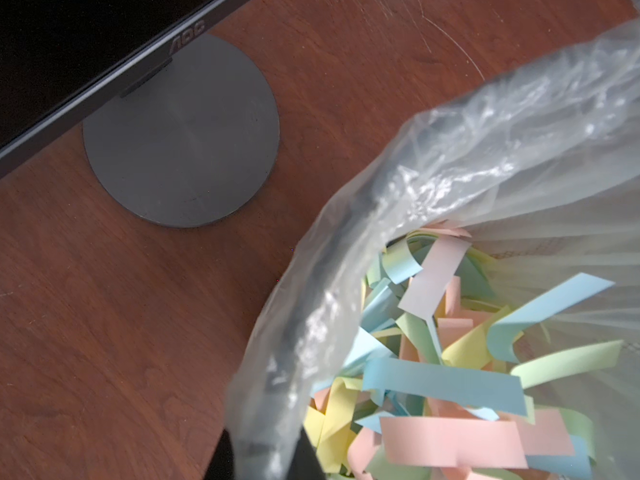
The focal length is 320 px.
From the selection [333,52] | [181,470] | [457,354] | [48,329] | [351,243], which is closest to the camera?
[351,243]

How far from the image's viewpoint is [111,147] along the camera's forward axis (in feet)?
0.929

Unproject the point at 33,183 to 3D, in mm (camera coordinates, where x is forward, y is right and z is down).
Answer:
(267, -272, -50)

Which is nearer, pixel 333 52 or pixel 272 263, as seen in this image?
pixel 272 263

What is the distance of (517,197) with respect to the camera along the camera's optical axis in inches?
6.27

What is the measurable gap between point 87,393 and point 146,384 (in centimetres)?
5.3

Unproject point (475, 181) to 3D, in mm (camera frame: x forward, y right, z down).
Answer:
(113, 48, -18)

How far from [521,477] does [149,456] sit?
0.286 metres

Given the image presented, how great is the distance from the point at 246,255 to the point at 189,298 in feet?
0.221

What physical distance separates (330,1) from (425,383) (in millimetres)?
371

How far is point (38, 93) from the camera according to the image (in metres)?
0.118

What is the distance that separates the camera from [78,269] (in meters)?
0.272

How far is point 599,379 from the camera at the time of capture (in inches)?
7.83

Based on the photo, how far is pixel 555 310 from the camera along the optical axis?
19.4 cm

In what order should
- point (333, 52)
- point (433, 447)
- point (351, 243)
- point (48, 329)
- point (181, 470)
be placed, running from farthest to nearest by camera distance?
point (333, 52) → point (181, 470) → point (48, 329) → point (433, 447) → point (351, 243)

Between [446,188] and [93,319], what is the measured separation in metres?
0.311

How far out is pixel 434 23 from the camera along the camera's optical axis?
0.394 m

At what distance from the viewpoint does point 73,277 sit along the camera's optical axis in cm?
27.0

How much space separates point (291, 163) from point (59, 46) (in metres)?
0.233

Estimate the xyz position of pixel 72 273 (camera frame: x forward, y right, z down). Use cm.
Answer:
(27.0, -23.3, 3.0)

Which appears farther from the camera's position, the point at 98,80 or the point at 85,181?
the point at 85,181

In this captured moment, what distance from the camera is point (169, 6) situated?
5.30 inches

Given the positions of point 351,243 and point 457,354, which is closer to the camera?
point 351,243
